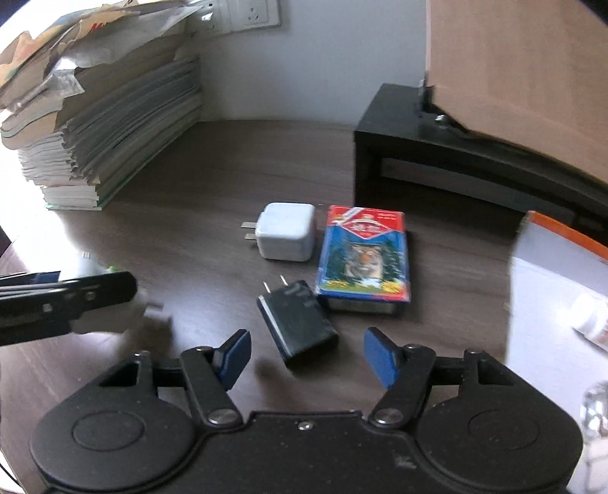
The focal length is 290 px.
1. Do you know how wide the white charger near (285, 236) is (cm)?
Roughly 4.3 cm.
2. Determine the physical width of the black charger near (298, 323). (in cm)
Roughly 3.3 cm.
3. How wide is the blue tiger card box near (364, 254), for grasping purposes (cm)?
Roughly 5.9 cm.
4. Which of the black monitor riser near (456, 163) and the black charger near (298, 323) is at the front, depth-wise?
The black charger.
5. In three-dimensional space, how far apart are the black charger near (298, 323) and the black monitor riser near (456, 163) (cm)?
Roughly 16.4 cm.
